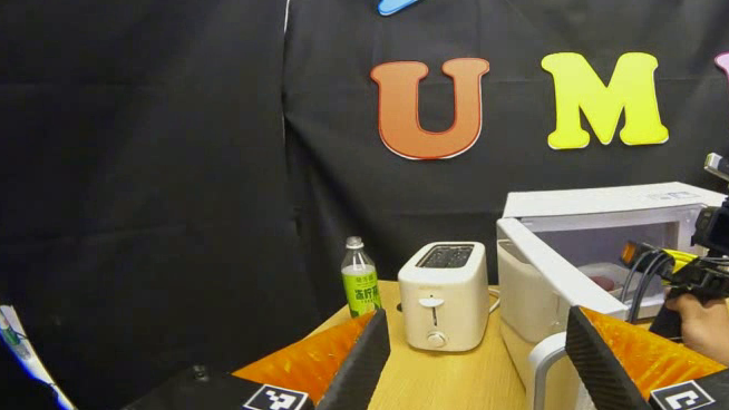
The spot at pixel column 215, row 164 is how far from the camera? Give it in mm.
768 mm
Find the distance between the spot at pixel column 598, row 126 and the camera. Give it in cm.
71.4 cm
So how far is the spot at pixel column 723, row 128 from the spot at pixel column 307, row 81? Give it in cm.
114.5 cm
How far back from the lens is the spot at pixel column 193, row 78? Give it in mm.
700 mm
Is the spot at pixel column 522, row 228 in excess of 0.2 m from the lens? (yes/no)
Yes
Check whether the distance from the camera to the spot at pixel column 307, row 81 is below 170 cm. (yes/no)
Yes
